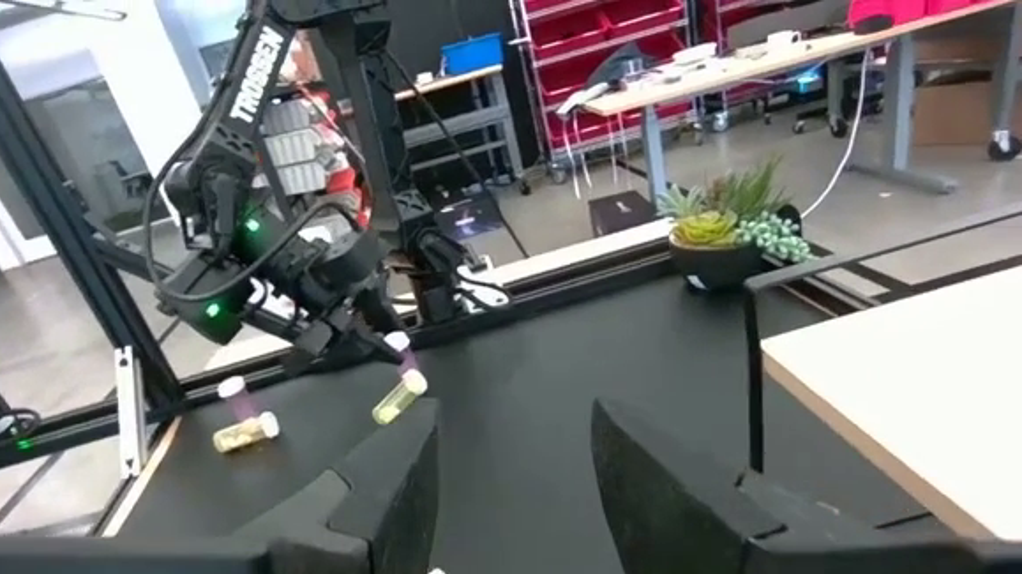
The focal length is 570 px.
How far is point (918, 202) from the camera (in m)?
2.582
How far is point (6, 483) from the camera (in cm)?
238.1
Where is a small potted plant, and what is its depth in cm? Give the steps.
Location: (733, 219)
Edge pixels: (671, 249), (790, 205)
Size in the image = sqrt((790 - 671)**2 + (249 - 205)**2) = 127 px
Physical size ~ 13.9 cm
Distance = focal length * physical size / size in the image = 570 * 13.9 / 127 = 62.4 cm
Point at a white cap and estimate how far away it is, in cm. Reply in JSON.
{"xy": [232, 387], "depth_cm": 60.1}
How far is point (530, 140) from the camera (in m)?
4.477
